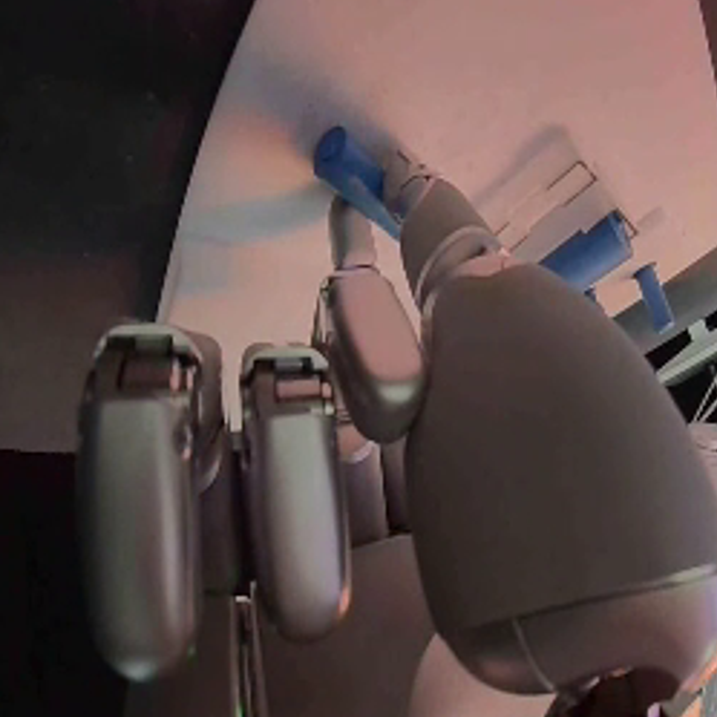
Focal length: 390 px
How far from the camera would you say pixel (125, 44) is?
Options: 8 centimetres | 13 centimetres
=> 8 centimetres
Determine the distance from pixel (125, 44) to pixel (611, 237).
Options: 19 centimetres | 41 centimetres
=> 19 centimetres
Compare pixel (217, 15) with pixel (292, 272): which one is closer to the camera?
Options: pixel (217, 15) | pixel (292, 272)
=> pixel (217, 15)
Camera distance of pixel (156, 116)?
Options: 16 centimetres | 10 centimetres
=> 10 centimetres
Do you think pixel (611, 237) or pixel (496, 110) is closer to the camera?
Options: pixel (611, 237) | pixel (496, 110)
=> pixel (496, 110)
